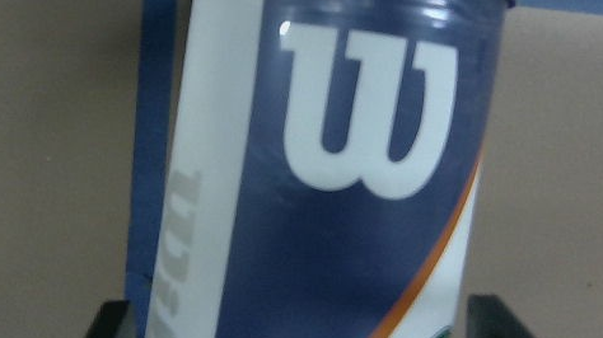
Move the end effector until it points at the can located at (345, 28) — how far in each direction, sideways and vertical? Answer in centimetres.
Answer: 0.5 right and 7.7 up
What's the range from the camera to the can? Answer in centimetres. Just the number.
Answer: 10.7
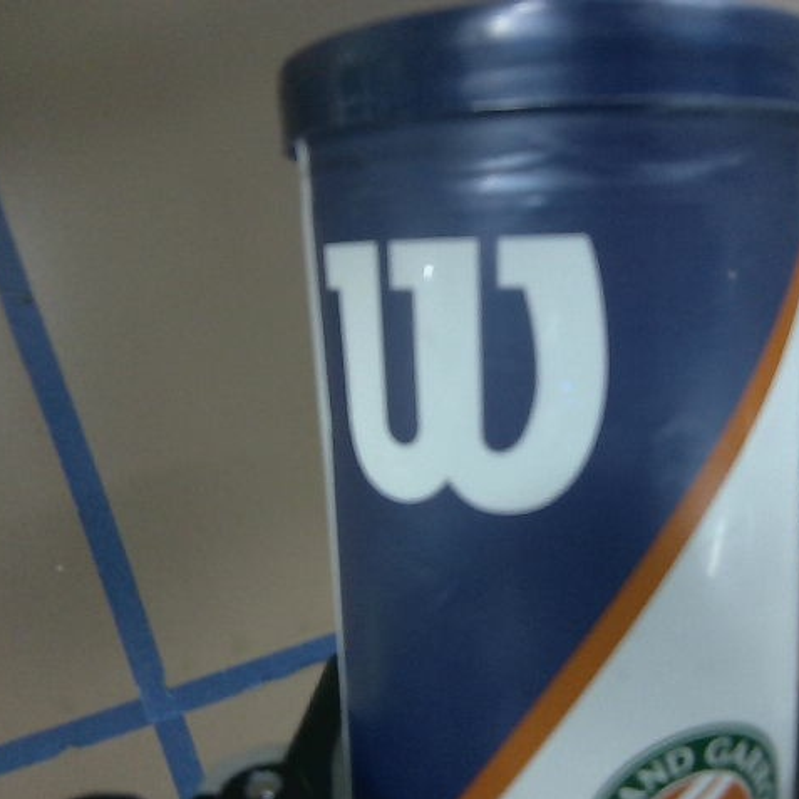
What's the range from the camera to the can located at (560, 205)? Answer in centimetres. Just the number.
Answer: 8.2
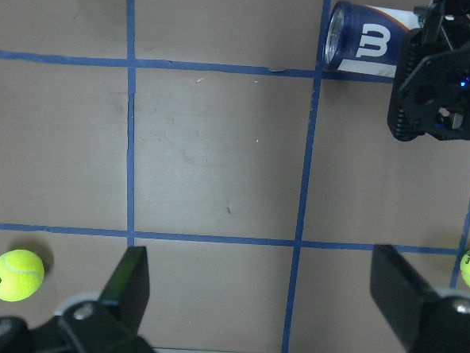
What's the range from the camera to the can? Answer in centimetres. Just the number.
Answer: 39.1
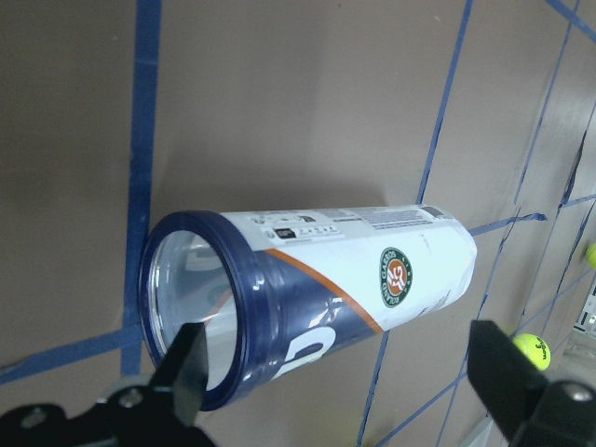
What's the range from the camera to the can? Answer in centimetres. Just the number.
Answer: 16.1
